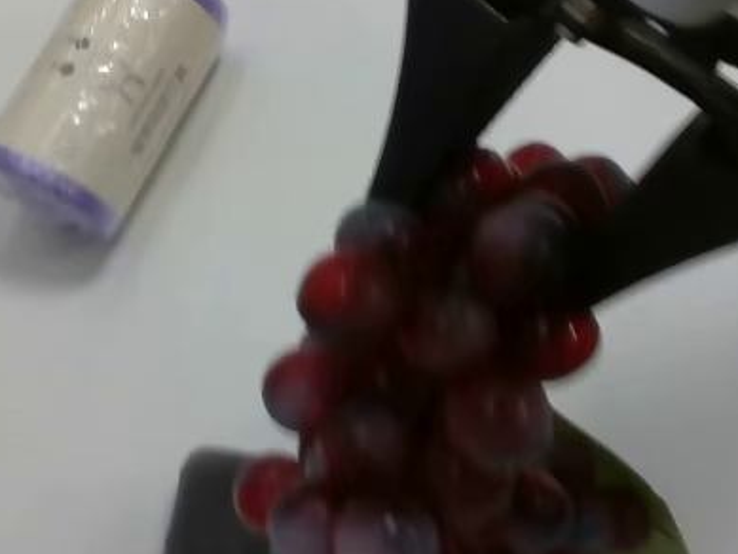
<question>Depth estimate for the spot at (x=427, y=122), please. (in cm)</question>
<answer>22.8 centimeters.</answer>
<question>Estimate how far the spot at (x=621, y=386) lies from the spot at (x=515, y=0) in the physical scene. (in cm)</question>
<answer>27.9 centimeters.</answer>
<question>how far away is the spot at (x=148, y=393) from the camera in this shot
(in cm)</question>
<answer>48.7 centimeters.</answer>
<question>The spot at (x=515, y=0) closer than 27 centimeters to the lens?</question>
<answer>Yes.</answer>
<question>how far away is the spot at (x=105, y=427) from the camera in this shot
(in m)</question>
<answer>0.484 meters.</answer>
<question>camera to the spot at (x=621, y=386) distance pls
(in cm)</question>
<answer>46.3 centimeters.</answer>
